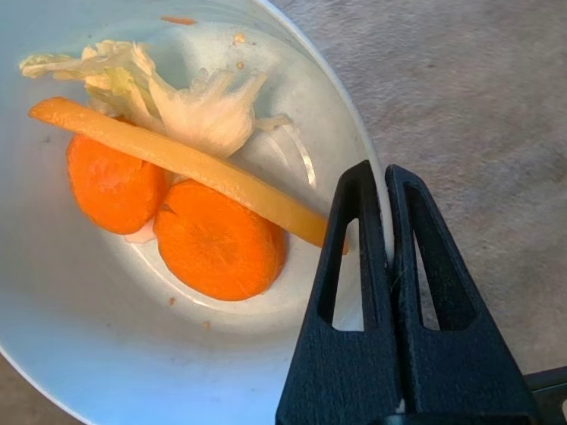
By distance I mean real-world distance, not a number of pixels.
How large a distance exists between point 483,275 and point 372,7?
0.454 meters

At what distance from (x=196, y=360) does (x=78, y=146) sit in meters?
0.076

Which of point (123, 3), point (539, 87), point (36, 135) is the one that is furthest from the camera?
point (539, 87)

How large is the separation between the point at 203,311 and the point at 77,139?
0.068 metres

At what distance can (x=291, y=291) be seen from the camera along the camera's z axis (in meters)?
0.165

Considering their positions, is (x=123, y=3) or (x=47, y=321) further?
(x=47, y=321)

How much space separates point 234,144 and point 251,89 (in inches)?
0.67

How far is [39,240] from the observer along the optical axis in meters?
0.161

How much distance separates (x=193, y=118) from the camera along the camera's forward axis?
144 mm

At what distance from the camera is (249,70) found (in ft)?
0.472

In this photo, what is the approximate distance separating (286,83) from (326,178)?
1.20 inches

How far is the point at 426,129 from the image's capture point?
723 mm

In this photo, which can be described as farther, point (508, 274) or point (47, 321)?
point (508, 274)

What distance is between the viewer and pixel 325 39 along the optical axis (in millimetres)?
775

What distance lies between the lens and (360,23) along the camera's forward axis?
76.1cm

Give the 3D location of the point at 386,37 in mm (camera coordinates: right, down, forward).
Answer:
(162, -272, 741)

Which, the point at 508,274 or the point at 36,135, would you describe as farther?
the point at 508,274

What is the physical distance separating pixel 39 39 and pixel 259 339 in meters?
0.109

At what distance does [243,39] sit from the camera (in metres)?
0.141

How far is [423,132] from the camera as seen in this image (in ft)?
2.378

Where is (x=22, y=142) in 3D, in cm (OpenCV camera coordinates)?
(-7.6, -2.1, 15.4)

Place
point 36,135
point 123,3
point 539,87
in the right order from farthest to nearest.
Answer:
point 539,87 → point 36,135 → point 123,3

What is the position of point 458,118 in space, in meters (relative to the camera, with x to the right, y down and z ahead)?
(0.263, -0.141, 0.707)
